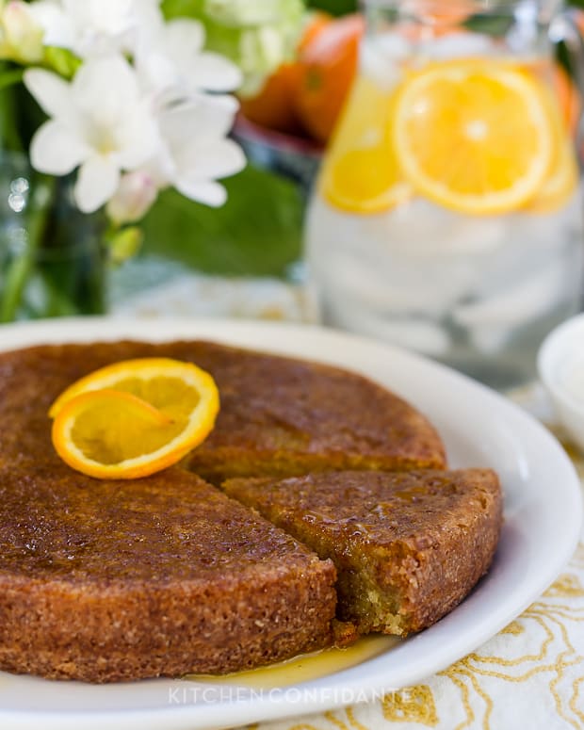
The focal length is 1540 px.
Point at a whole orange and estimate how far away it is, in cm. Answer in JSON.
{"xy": [327, 73], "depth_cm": 92.1}
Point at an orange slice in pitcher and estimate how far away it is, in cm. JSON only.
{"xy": [364, 155], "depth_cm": 74.2}
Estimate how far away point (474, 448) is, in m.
0.676
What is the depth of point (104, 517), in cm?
58.8
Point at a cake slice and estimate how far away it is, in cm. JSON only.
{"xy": [389, 537], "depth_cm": 57.3}
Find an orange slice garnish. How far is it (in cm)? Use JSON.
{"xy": [134, 416], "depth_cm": 62.5}
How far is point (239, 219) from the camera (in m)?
0.869
